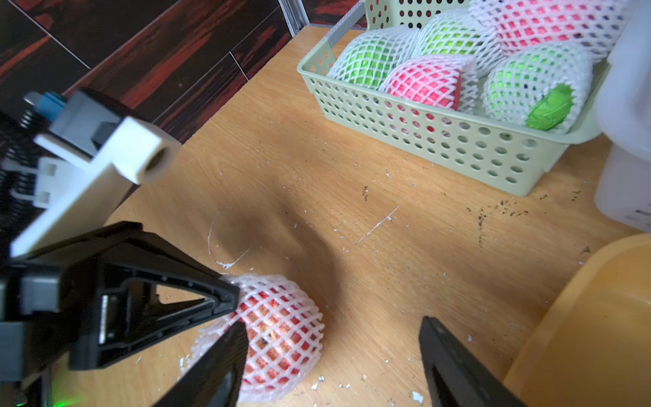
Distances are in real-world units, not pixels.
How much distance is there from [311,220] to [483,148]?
0.610 feet

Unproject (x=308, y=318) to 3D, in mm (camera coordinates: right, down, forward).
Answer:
(-16, 81, 169)

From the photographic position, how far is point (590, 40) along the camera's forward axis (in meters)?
0.19

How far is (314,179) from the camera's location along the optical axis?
30.9 centimetres

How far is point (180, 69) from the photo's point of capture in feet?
1.65

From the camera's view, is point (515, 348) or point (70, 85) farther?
point (70, 85)

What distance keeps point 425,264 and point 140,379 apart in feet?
1.11

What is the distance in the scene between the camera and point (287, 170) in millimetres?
335

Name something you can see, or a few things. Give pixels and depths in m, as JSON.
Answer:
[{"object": "red apple", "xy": [281, 338], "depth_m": 0.155}]

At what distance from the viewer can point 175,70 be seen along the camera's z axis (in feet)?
1.63

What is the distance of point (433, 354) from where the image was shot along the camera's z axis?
0.250 ft

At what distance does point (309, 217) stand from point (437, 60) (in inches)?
8.01

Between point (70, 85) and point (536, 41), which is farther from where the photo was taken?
point (70, 85)

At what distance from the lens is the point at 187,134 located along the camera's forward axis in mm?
569

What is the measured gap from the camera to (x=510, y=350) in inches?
6.48

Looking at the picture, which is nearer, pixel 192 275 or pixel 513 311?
pixel 192 275

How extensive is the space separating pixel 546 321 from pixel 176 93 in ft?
2.21

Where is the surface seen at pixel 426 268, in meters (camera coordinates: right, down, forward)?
(0.090, 0.058, 0.210)
